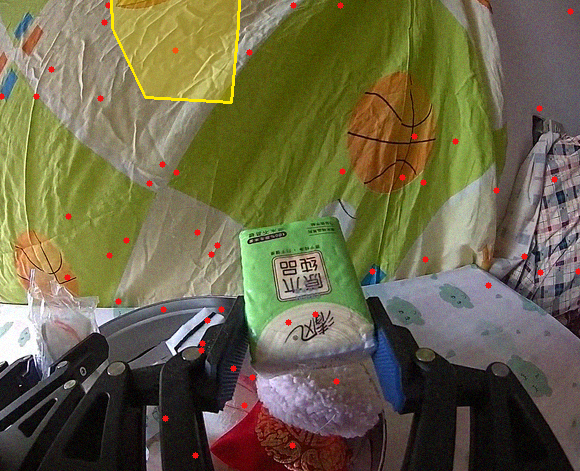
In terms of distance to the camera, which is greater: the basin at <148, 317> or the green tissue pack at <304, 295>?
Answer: Between the green tissue pack at <304, 295> and the basin at <148, 317>, the one that lies farther from the camera is the basin.
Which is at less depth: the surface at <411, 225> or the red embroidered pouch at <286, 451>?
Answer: Between the surface at <411, 225> and the red embroidered pouch at <286, 451>, the one closer to the camera is the red embroidered pouch at <286, 451>.
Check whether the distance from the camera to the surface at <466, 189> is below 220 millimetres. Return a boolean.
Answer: False
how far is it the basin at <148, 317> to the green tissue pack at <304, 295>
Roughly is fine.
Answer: The estimated distance from the green tissue pack at <304, 295> to the basin at <148, 317> is 219 millimetres.
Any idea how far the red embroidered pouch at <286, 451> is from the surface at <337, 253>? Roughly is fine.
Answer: Taking depth into account, the red embroidered pouch at <286, 451> and the surface at <337, 253> are 111 millimetres apart.
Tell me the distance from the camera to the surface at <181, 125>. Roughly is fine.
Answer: Measured from the camera, the surface at <181, 125> is 254 millimetres away.
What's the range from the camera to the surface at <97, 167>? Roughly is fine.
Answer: Seen from the camera, the surface at <97, 167> lies at a depth of 246 millimetres.
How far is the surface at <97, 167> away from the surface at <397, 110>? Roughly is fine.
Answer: The straight-line distance between the surface at <97, 167> and the surface at <397, 110> is 377 millimetres.
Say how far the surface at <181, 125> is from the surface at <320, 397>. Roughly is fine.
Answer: distance from the surface at <181, 125> to the surface at <320, 397> is roughly 277 millimetres
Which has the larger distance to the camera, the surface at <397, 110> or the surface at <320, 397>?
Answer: Looking at the surface at <397, 110> and the surface at <320, 397>, the one further back is the surface at <397, 110>.
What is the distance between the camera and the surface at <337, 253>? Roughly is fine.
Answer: Seen from the camera, the surface at <337, 253> lies at a depth of 113 millimetres.
